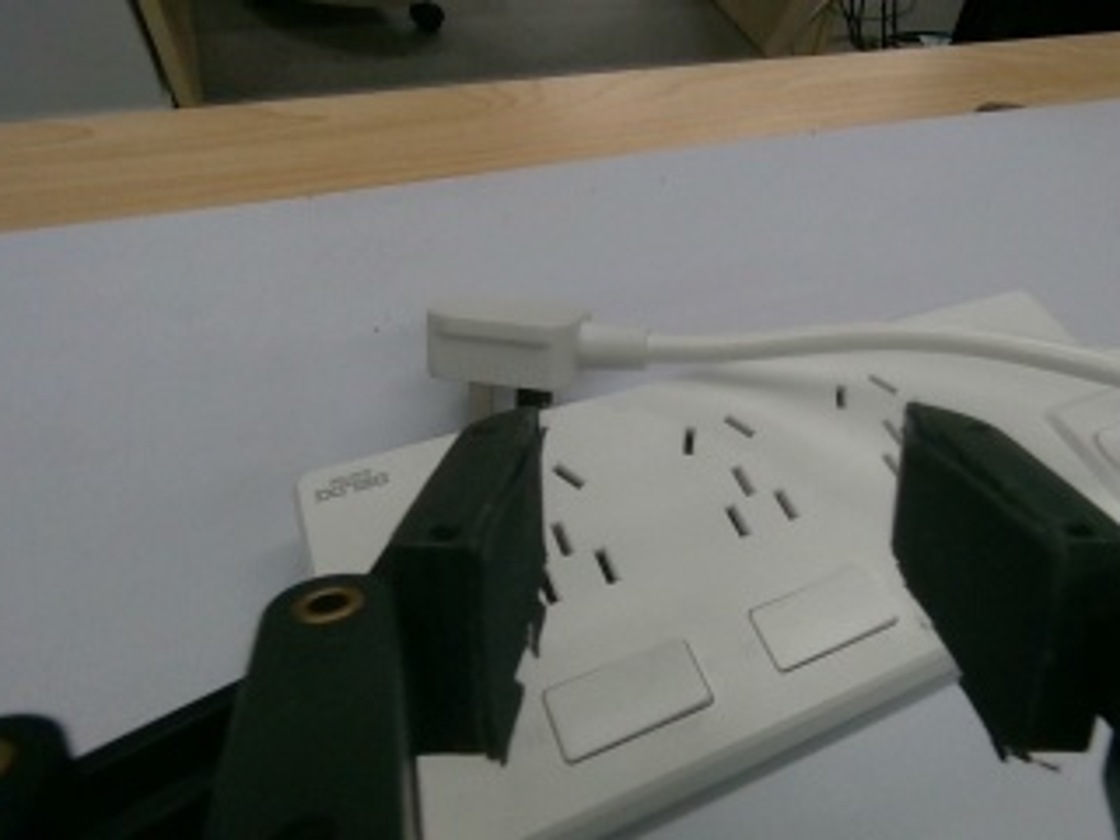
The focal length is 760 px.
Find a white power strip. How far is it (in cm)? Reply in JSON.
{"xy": [736, 631], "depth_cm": 15.1}
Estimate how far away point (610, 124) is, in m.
0.341
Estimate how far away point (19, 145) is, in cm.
28.3
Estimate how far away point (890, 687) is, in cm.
15.5
